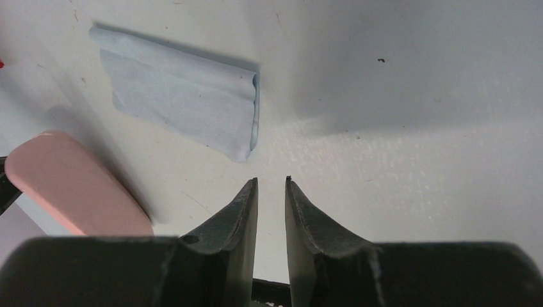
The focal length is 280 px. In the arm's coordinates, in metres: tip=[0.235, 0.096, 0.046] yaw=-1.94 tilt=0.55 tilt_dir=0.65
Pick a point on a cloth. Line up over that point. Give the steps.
Cloth: pixel (182, 91)
Going straight down, the gripper lands at: (298, 150)
Gap right in the image ≈ -0.088 m
Gap up in the image ≈ 0.024 m
Image right, in the arm's axes = (cos(yaw), sin(yaw)) = (cos(-1.94), sin(-1.94)) = (-0.361, -0.933)
Image up, in the arm's axes = (-sin(yaw), cos(yaw)) = (0.933, -0.361)
Move = gap right * image right + gap up * image up = -0.088 * (-0.361, -0.933) + 0.024 * (0.933, -0.361) = (0.054, 0.073) m
New position = tip + move = (0.235, 0.096) + (0.054, 0.073) = (0.289, 0.169) m
Length of the move = sqrt(0.054^2 + 0.073^2) = 0.091 m
Lined up before moving (within 0.02 m)? 0.091 >= 0.02, so no
